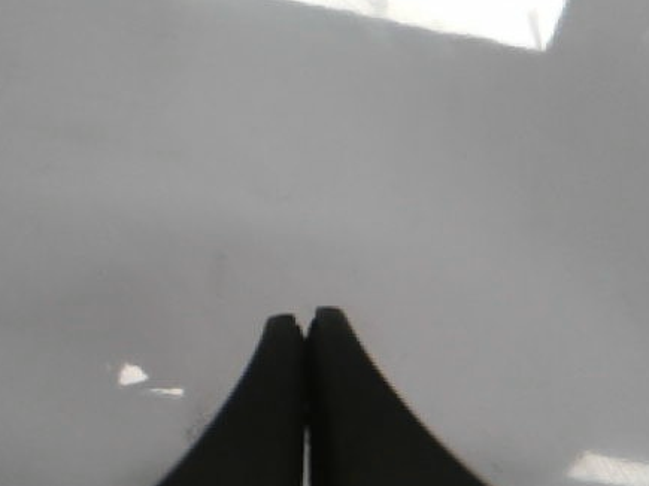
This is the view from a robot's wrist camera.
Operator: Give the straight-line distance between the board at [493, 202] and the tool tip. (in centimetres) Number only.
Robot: 10.7
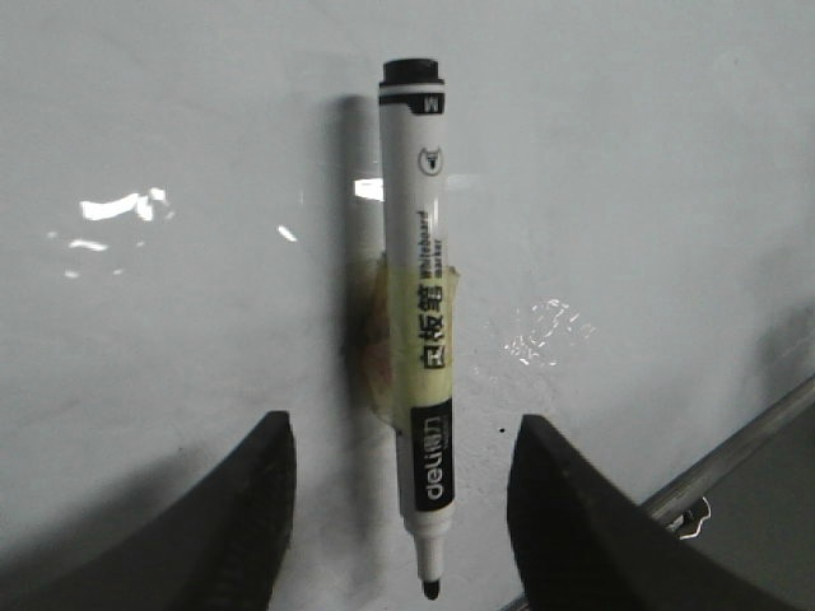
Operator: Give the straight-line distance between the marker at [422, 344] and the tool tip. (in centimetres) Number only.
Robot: 3.7
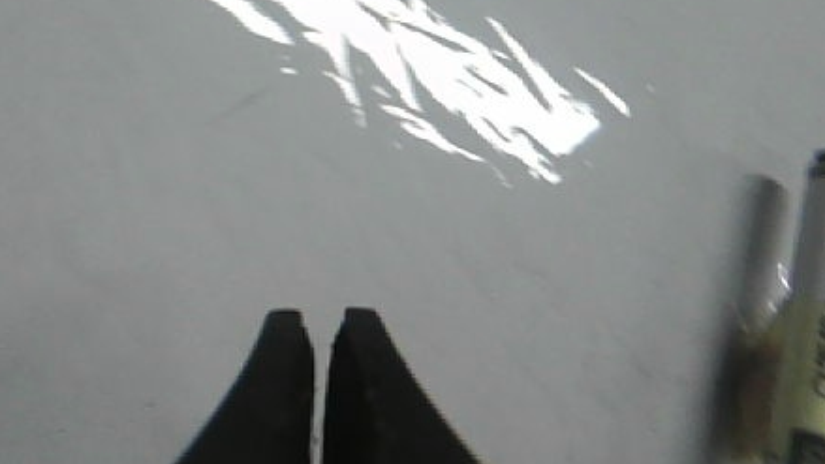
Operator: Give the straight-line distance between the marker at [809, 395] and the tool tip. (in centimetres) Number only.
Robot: 17.5
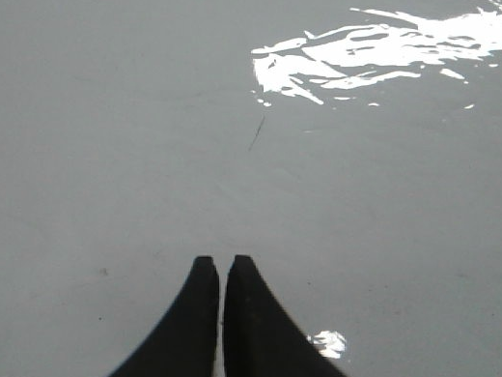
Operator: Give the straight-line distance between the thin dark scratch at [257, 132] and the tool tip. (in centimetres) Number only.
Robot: 9.4
